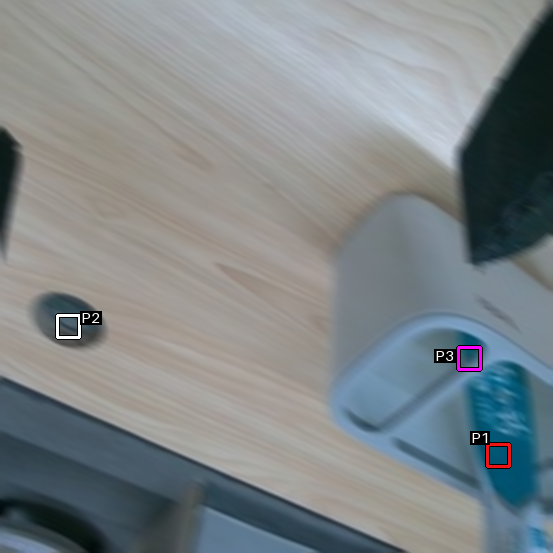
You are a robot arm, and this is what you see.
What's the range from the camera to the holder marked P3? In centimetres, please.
21.0 centimetres

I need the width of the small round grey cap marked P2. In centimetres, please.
4.9 centimetres

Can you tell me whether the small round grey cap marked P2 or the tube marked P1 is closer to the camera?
the tube

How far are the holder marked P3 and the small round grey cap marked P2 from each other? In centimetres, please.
26.8 centimetres

